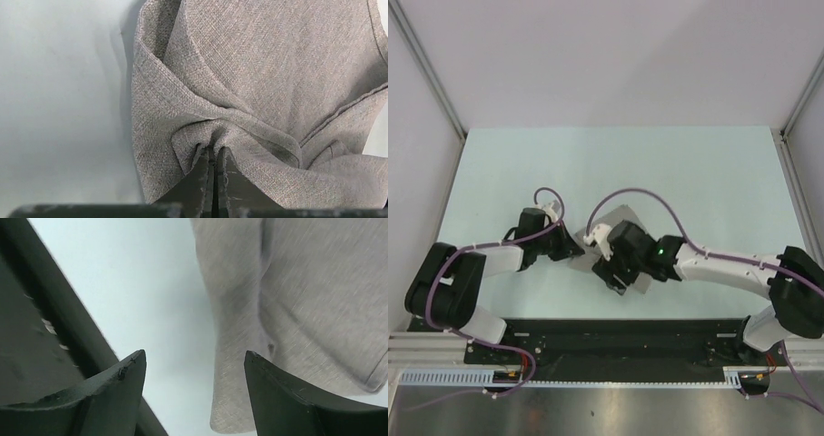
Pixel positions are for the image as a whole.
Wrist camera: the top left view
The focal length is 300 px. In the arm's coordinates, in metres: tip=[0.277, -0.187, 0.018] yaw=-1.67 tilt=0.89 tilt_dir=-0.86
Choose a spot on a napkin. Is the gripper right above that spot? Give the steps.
Napkin: pixel (278, 62)
Spot straight below the gripper: (202, 144)
Gap right in the image ≈ 0.056 m
Gap up in the image ≈ 0.039 m
Image right, in the arm's axes = (cos(yaw), sin(yaw)) = (cos(-1.67), sin(-1.67)) = (-0.099, -0.995)
Image up, in the arm's axes = (-sin(yaw), cos(yaw)) = (0.995, -0.099)
Move = gap right × image right + gap up × image up = 0.056 × (-0.099, -0.995) + 0.039 × (0.995, -0.099) = (0.033, -0.060) m
Goal = tip + move = (0.277, -0.187) + (0.033, -0.060) = (0.310, -0.247) m
Distance to move = √(0.033² + (-0.060)²) = 0.068 m
Lined up (within 0.02 m)? 0.068 ≥ 0.02, so no
